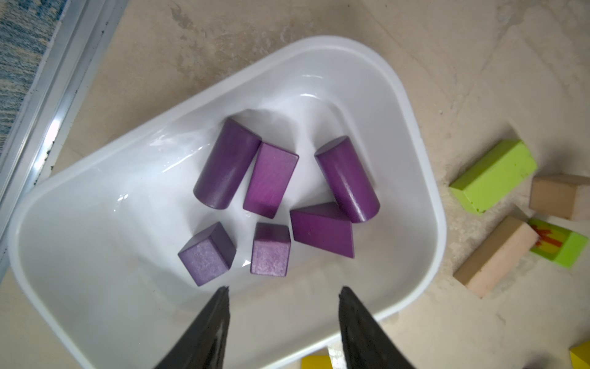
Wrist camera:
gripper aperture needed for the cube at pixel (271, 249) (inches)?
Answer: 1.1 inches
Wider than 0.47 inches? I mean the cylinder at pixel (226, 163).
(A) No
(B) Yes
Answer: (B) Yes
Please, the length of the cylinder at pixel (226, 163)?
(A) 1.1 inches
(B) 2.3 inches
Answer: (B) 2.3 inches
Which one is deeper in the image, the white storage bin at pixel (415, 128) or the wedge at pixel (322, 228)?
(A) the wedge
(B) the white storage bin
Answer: (A) the wedge
